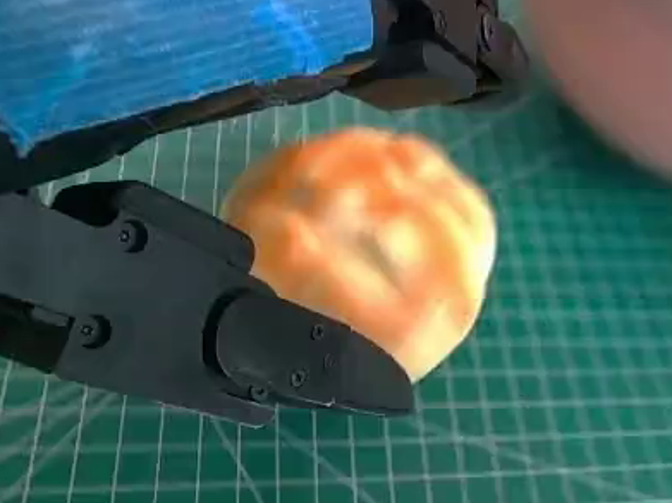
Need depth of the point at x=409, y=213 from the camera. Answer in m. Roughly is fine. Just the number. 0.15
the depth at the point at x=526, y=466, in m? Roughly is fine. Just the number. 0.18
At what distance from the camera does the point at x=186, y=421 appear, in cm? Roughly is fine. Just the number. 17
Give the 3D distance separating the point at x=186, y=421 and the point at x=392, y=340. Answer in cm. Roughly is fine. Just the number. 6
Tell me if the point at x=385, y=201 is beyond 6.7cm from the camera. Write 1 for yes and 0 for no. 1
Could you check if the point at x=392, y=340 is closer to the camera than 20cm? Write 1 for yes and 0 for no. 1
